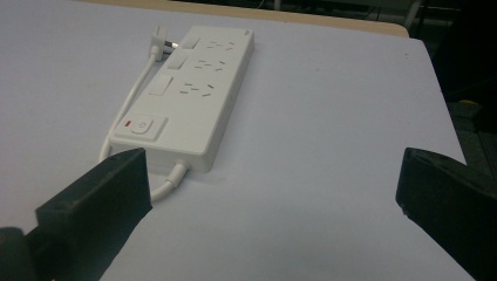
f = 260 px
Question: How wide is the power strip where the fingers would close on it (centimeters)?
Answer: 9.0

